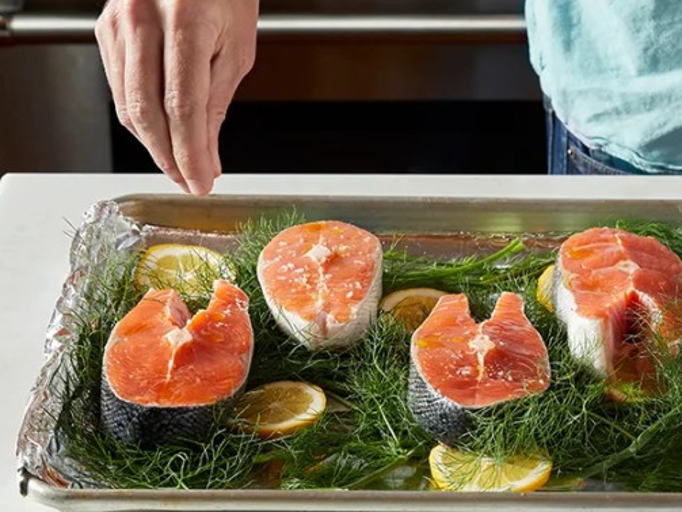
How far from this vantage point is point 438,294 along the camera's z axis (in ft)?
3.95

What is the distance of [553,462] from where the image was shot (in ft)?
3.29

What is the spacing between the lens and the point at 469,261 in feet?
4.06

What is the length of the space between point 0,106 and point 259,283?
3.53ft

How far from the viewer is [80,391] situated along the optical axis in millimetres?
1078

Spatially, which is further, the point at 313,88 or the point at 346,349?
the point at 313,88

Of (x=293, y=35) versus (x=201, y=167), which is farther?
(x=293, y=35)

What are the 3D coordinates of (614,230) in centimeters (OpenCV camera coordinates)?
(20, -2, 120)

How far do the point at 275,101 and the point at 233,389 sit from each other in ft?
3.80

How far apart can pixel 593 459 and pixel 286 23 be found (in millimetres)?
1162

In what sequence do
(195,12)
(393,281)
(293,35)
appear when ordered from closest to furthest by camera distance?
(195,12) → (393,281) → (293,35)

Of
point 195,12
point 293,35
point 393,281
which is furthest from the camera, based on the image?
point 293,35

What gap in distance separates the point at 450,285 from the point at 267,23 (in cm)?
92

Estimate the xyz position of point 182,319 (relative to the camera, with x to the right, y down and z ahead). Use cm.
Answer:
(-11, 4, 111)

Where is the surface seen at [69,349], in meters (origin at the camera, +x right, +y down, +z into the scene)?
(-0.18, 0.06, 1.10)

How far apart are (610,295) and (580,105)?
425mm

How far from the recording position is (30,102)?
7.10 feet

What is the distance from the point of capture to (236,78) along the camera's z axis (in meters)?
1.05

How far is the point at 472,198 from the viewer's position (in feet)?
4.25

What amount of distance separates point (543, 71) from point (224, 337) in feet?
1.88

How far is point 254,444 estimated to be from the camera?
103 cm

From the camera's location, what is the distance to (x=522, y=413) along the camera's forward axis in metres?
1.02

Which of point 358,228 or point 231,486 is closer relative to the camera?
point 231,486
